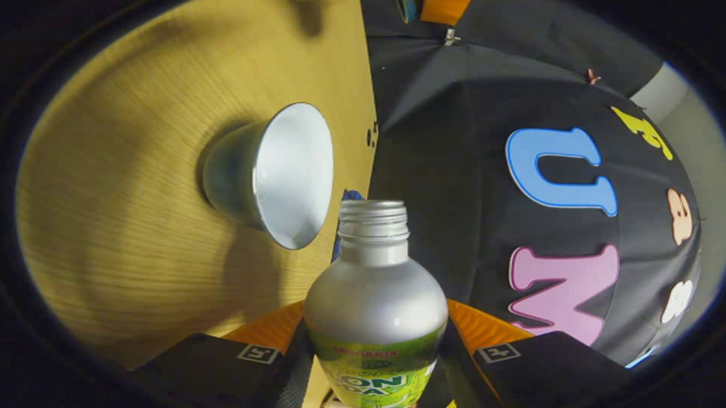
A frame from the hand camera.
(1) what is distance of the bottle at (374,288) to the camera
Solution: 8.7cm.
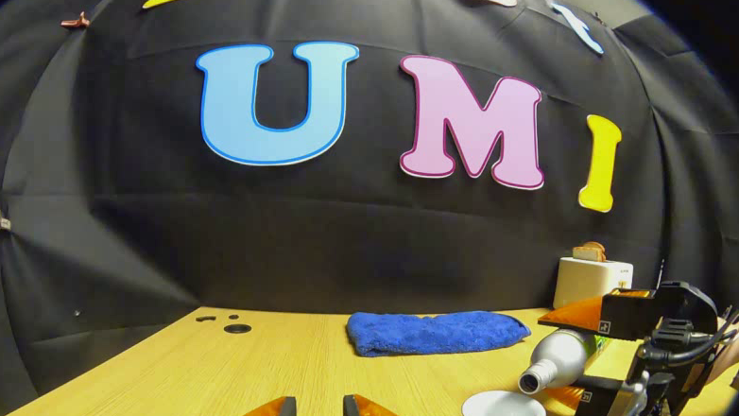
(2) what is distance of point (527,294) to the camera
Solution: 70.6cm.
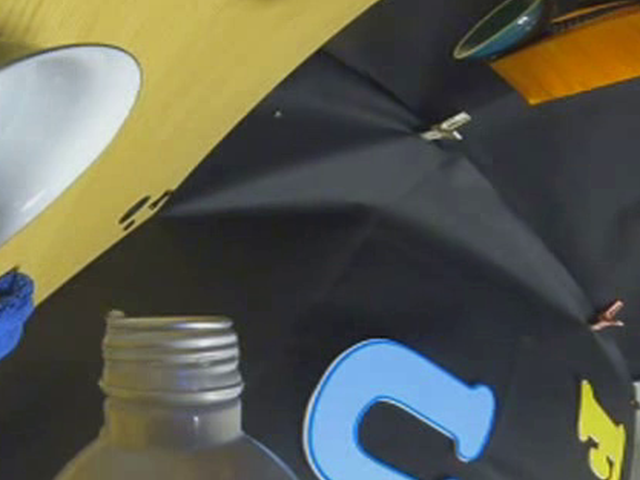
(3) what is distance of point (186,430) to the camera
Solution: 8.6cm.
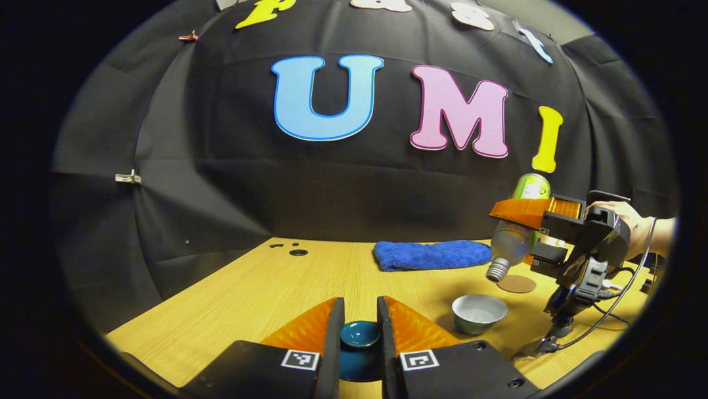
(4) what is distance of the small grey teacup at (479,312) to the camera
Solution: 22.7cm.
